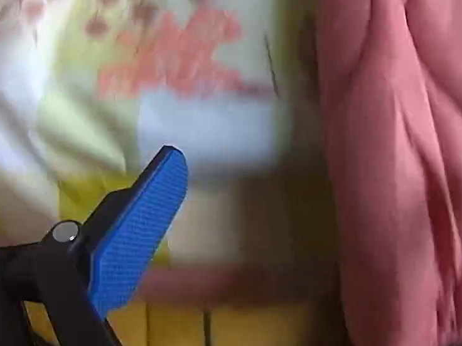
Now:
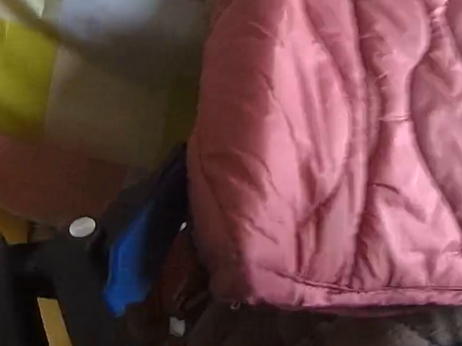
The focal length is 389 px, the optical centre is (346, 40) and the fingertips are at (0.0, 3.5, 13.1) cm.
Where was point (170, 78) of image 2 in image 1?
[277, 180]
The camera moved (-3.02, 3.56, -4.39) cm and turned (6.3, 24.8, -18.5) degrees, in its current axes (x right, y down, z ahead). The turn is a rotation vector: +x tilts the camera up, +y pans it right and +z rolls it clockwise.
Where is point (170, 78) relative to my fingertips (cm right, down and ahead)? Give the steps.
Same point in image 1: (277, 180)
Lens distortion: large, but it has little effect on this depth
Corrected for the turn = (277, 180) rotated by (-6.3, -24.8, 18.5) degrees = (1, 200)
Parallax in x = 1 - 170 = -169 px
Pixels from centre = 1 - 346 = -345 px
Depth = (focal length * move right - pixels from centre * move ahead) / parallax = (389 * (-3.02) - (-345) * (-4.39)) / (-169) = (-1174.78 - 1514.55) / (-169) = -2689.33 / (-169) = 15.9 cm
Right of the camera ~ -7.8 cm
Down from the camera ~ 1.7 cm
Offset = (right, down, depth) - fingertips = (-7.8, 1.7, 15.9) - (0.0, 3.5, 13.1) = (-7.8, -1.8, 2.8) cm
Would closing now pinch that exact spot? no
